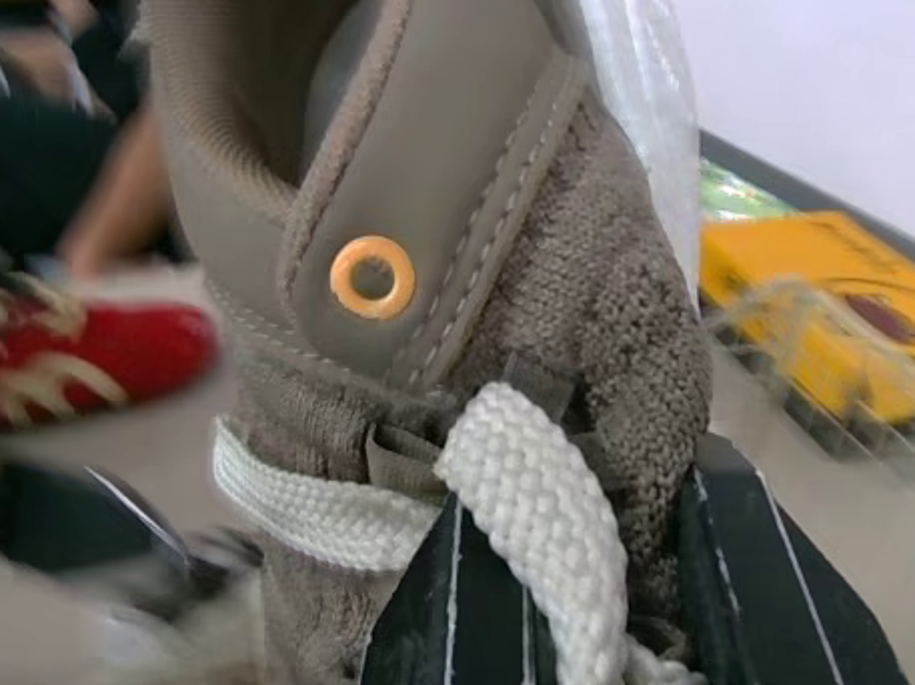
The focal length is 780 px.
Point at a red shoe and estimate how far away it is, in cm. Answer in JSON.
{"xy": [55, 357], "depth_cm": 45.3}
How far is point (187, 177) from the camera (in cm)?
8.8
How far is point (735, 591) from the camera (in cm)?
6.3
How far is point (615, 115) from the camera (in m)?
0.099
